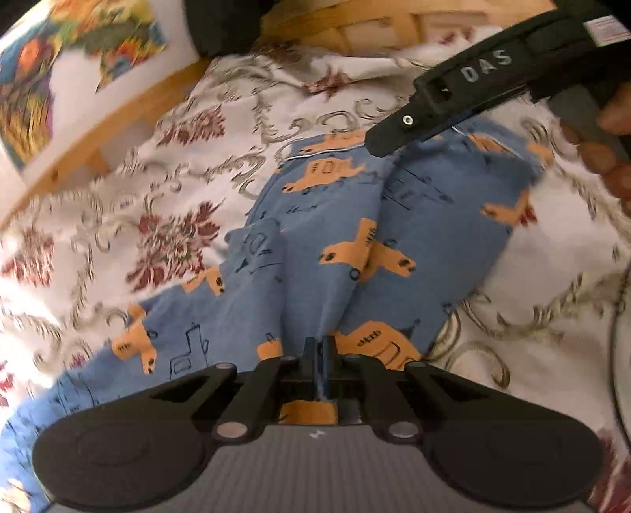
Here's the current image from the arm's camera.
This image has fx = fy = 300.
Input: Of the two, the spot at (320, 474) and the spot at (345, 339), which is closest to the camera?
A: the spot at (320, 474) B: the spot at (345, 339)
Output: A
Input: Report the depth value at the spot at (345, 42).
A: 79.8 cm B: 50.2 cm
Output: B
Input: Which is nearest the camera out of the spot at (203, 351) and the spot at (220, 150)?
A: the spot at (203, 351) B: the spot at (220, 150)
Output: A
Input: What's the distance from my viewpoint to the spot at (421, 360)?
A: 22.7 cm B: 15.3 cm C: 10.3 cm
Output: B
Input: Could you estimate how far the spot at (496, 226) is from the camera?
A: 35.8 cm B: 18.8 cm
Output: B
